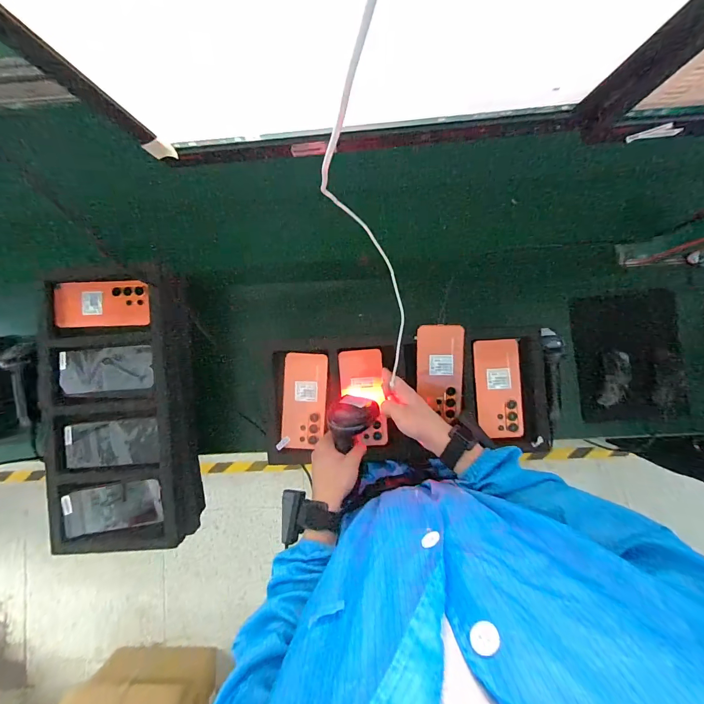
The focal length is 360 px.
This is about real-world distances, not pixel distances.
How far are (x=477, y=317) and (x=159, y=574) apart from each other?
1602mm

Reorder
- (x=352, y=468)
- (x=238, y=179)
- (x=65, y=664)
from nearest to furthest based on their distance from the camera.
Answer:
(x=352, y=468) < (x=238, y=179) < (x=65, y=664)

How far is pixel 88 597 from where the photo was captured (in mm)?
1445

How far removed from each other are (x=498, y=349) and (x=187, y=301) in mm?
552

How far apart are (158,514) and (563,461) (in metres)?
1.374

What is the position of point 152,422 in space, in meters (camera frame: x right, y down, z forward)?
(-0.347, 0.123, 0.617)

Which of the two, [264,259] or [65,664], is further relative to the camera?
[65,664]

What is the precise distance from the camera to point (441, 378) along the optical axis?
61.7 cm

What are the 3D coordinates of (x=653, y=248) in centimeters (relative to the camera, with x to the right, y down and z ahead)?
(58.8, -20.3, 69.4)

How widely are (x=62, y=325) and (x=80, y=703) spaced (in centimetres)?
125.3

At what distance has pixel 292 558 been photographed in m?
0.438

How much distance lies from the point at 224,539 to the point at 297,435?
1.060 metres

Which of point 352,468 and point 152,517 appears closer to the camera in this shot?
point 352,468

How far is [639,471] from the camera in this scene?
4.007 feet

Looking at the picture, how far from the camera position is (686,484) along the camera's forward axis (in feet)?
3.647

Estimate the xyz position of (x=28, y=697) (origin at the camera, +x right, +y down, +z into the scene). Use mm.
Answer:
(-1352, 1443, 1486)

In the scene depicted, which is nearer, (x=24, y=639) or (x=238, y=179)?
(x=238, y=179)

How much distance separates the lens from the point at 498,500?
408mm

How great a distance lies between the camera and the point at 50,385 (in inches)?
25.12

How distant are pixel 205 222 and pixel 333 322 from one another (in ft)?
0.918

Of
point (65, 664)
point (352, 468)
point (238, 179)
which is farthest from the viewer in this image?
point (65, 664)

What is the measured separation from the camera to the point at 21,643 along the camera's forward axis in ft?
4.602

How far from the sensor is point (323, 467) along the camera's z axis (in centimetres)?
51.7
